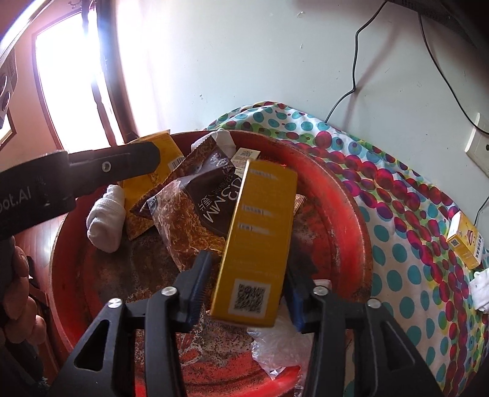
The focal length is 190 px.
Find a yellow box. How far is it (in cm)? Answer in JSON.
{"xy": [250, 280], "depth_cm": 7.8}
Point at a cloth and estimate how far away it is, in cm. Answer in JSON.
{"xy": [106, 218], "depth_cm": 15.1}
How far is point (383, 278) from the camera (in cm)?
14.2
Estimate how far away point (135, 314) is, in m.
0.060
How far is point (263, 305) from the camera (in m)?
0.076
